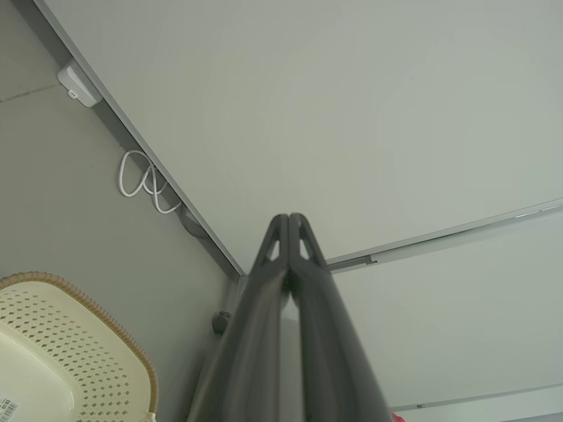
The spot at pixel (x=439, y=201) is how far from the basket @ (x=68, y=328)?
32.7 in.
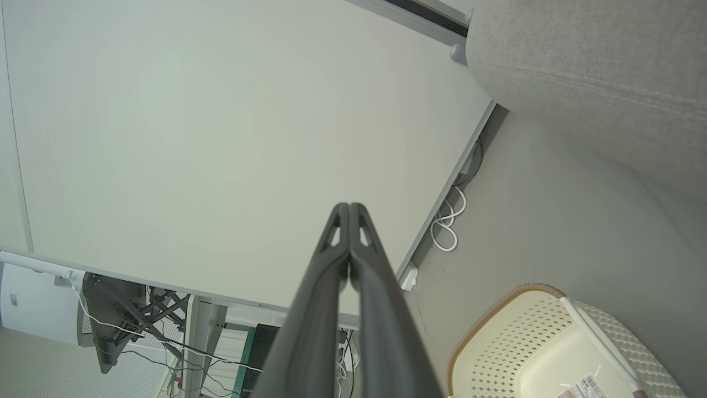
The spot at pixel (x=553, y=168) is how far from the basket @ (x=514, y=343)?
14.8 in.
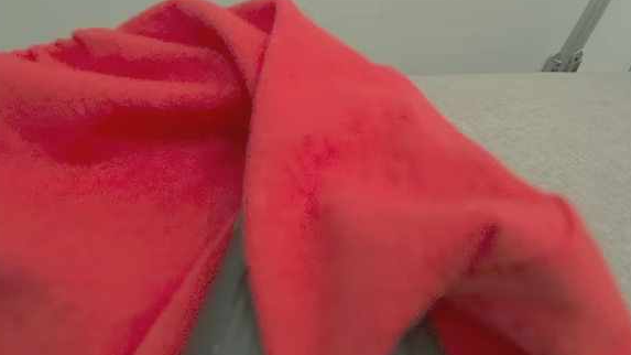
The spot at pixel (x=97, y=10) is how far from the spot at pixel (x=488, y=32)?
27.0 in.
